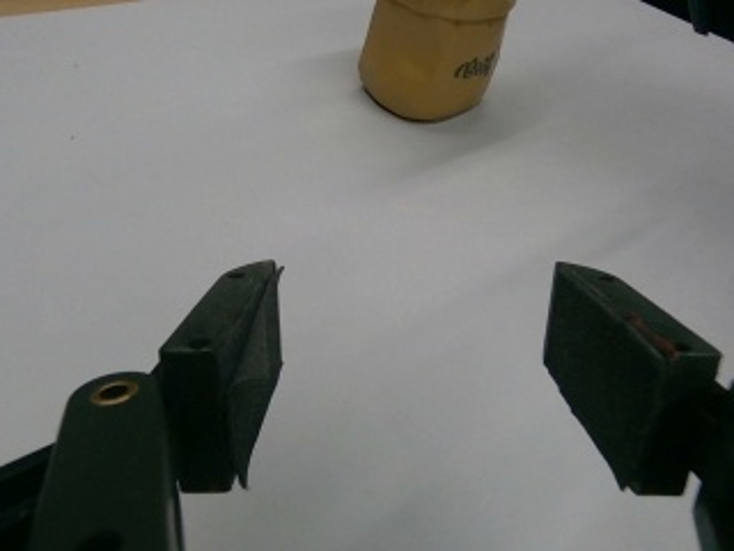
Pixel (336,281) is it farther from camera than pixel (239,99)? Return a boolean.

False

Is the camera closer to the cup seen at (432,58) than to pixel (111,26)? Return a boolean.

True

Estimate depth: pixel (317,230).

Somewhere near 0.229 metres.

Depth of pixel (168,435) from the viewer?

Maybe 0.062 metres.

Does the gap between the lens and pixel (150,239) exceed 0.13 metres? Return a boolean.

True

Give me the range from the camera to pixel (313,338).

Around 0.190 metres.

